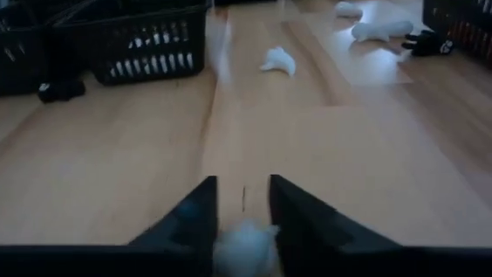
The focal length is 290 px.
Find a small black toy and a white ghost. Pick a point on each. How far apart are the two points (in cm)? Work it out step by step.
Small black toy: at (428, 45), depth ≈ 20.8 cm
White ghost: at (279, 61), depth ≈ 21.7 cm
Difference in the image plane ≈ 10.9 cm
Depth difference = 21.7 - 20.8 = 0.9 cm
Straight-line distance = √(difference in the image plane² + depth difference²) = √(10.9² + 0.9²) = 10.9 cm
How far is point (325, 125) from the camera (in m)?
0.154
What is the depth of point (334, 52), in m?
0.232
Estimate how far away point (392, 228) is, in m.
0.099
